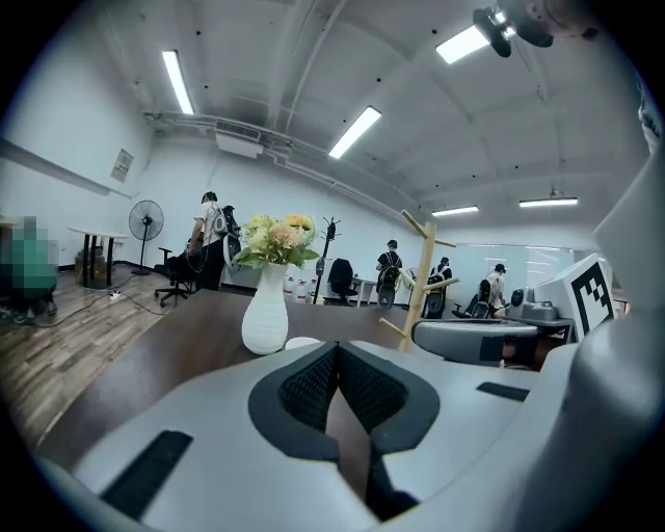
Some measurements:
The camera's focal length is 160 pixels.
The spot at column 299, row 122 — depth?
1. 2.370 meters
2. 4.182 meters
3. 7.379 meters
1
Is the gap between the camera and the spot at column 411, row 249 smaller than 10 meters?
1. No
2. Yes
2
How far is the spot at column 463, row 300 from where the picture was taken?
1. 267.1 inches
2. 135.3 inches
2
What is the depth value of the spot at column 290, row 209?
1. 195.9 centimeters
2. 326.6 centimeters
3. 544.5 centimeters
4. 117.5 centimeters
2
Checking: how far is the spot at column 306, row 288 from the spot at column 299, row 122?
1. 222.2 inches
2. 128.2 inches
2
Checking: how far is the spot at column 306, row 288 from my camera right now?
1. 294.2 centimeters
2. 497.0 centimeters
1
